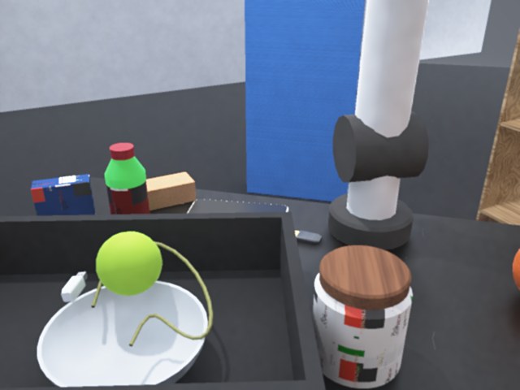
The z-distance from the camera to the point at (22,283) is 56.0 cm.
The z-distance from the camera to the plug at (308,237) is 64.2 cm.
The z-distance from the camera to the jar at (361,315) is 38.9 cm.
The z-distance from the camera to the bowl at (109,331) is 47.6 cm.
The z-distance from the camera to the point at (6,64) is 312.7 cm.
